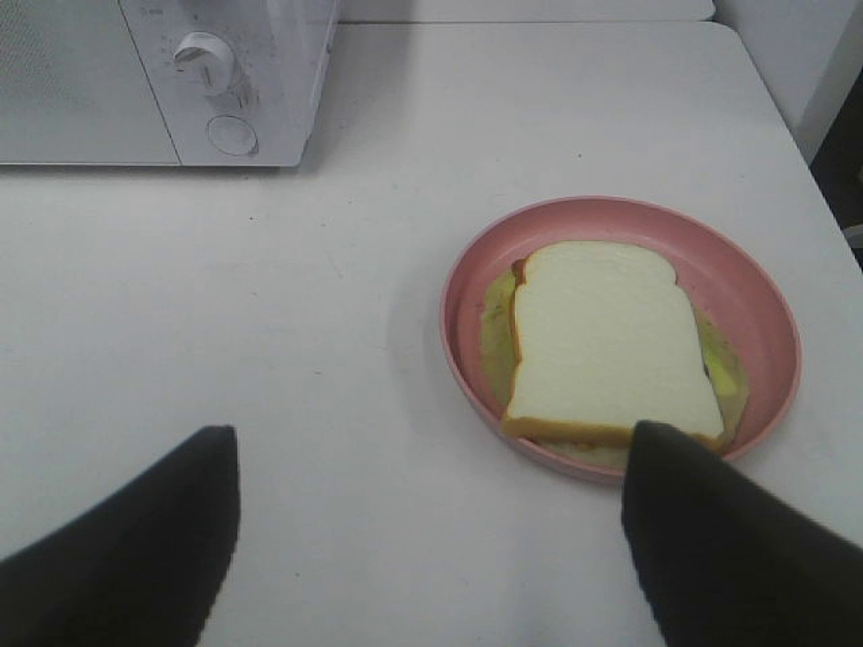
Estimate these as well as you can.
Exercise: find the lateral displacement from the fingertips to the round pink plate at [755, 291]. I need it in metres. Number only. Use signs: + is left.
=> -0.207
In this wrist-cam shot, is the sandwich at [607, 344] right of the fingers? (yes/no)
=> Yes
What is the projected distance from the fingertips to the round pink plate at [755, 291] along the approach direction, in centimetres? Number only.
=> 28.9
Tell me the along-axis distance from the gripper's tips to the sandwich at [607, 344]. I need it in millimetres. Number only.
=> 229
